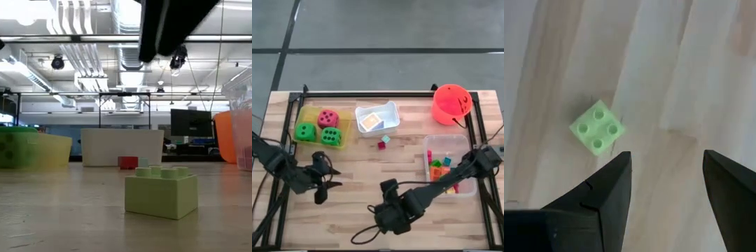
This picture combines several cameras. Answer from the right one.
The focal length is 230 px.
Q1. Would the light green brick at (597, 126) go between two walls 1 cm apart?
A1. no

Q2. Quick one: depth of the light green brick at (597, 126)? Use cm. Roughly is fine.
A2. 18 cm

